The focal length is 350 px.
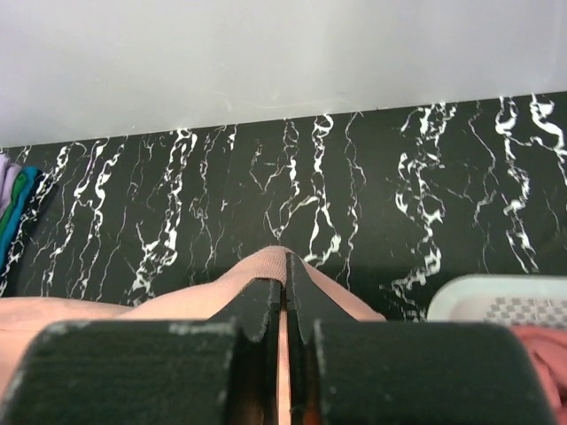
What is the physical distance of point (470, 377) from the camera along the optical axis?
3.1cm

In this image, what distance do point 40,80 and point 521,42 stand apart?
22.74 inches

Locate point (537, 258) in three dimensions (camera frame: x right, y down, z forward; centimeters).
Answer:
(24.9, 4.2, 34.1)

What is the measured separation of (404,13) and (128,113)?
39.9 cm

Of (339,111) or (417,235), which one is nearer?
(417,235)

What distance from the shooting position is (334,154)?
0.449 meters

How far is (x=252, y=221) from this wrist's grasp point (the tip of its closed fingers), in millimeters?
297

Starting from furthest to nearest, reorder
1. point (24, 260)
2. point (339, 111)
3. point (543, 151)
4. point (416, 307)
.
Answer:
point (24, 260), point (339, 111), point (543, 151), point (416, 307)

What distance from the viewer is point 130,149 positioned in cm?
55.3

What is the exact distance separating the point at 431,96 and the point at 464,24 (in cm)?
10.2

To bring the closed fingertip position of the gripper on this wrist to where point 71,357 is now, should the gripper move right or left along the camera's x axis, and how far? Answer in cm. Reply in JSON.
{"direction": "left", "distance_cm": 1.9}

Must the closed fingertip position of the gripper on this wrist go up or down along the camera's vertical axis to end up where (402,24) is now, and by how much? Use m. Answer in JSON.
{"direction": "up", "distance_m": 0.209}

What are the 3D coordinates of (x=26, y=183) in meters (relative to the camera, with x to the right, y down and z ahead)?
(-0.435, -0.054, 0.572)

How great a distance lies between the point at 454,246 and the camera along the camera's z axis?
1.201ft

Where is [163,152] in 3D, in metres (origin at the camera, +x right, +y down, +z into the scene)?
(-0.189, -0.097, 0.530)

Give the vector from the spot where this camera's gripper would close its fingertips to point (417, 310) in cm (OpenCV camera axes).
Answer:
(13.5, 7.7, 20.3)

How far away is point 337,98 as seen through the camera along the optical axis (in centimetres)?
44.8

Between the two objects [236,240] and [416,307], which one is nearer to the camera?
[416,307]

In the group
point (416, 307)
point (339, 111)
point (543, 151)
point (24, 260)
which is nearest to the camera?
point (416, 307)

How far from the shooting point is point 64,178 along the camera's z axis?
569mm

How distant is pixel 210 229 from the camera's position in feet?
1.494

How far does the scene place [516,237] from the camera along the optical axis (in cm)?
35.3

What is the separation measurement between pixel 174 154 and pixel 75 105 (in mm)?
159

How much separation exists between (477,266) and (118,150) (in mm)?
537

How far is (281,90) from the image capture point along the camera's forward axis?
443 millimetres

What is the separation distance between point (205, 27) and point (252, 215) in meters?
0.219

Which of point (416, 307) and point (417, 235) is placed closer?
point (416, 307)
